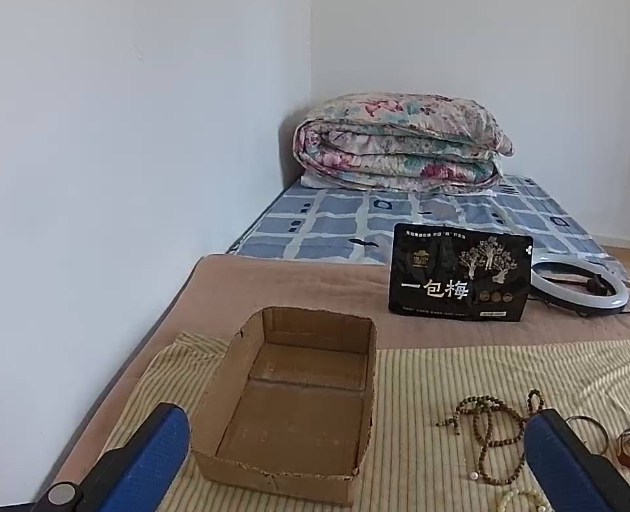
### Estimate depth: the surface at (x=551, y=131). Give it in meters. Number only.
1.58

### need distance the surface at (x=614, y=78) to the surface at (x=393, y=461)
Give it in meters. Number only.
1.98

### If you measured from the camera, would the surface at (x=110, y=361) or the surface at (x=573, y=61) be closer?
surface at (x=110, y=361)

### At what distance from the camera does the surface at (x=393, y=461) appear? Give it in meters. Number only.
0.39

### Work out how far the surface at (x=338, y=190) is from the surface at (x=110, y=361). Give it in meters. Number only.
1.00

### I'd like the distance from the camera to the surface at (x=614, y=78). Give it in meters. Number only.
1.39

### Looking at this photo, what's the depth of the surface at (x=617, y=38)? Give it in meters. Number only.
1.31

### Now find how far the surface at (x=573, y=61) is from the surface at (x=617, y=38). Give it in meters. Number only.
0.31

